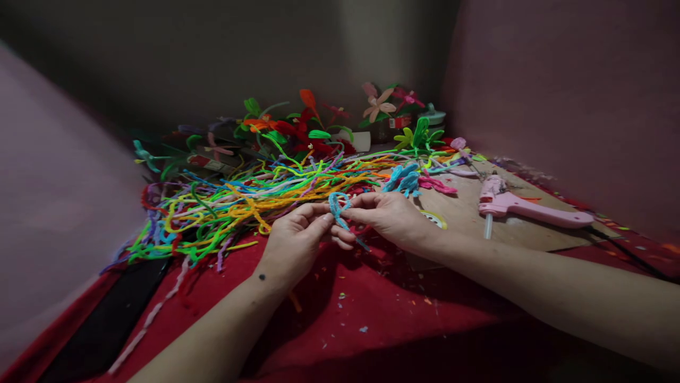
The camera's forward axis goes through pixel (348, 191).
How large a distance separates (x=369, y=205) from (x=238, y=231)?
0.247 m

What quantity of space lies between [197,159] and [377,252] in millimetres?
500

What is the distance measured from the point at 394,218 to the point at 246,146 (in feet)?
1.531

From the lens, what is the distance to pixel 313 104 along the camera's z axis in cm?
41.2

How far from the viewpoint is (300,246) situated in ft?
0.539

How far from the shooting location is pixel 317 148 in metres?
0.407

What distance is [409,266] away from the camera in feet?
0.709

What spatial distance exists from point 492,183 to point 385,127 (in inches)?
14.34

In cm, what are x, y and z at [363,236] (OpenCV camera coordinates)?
(2.3, 9.4, 26.3)

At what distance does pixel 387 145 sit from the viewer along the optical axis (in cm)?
49.5

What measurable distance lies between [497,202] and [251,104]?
52.9 centimetres

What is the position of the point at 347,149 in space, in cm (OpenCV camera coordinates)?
(-0.4, -15.7, 48.0)

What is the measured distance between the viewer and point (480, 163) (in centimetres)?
35.7

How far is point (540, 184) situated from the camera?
287 mm

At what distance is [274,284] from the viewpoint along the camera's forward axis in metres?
0.152

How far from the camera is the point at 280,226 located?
0.180 m

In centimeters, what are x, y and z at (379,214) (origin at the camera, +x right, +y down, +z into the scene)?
(3.3, 3.3, 18.3)

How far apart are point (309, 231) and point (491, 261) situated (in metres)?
0.170
